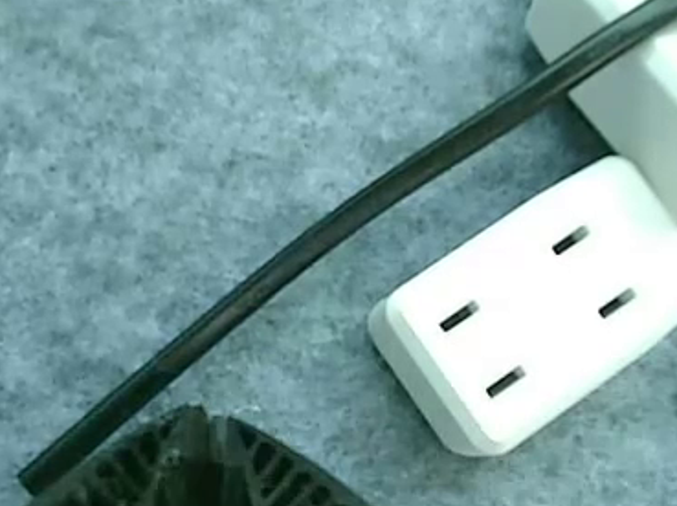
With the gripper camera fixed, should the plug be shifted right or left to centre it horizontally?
left
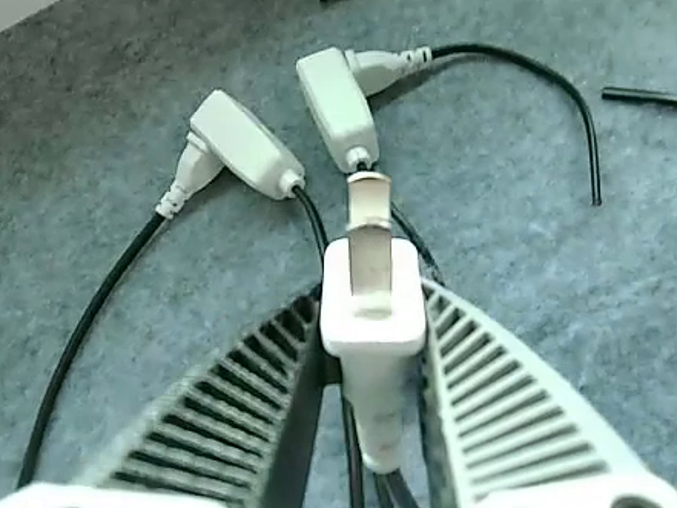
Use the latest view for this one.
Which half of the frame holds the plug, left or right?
left
